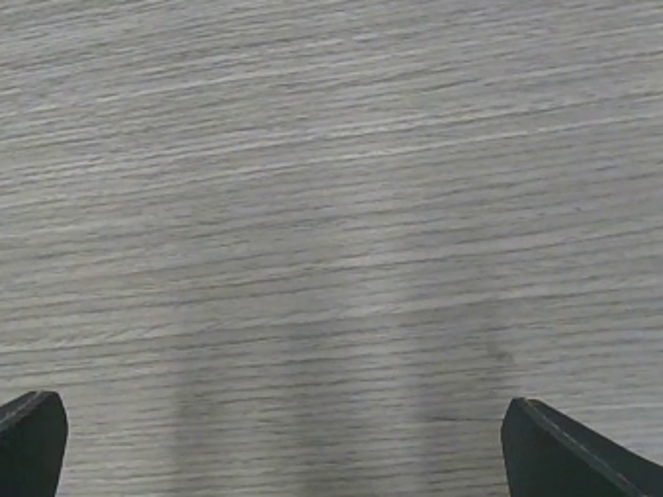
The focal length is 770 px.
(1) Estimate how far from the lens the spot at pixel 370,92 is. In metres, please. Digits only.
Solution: 0.226
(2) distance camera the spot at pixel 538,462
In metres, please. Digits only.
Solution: 0.131
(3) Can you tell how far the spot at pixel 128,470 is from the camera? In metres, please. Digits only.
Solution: 0.209
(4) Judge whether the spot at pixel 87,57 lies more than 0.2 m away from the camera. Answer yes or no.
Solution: Yes
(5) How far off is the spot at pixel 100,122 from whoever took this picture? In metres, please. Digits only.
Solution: 0.238
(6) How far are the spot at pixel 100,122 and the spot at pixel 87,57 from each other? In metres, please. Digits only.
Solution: 0.023
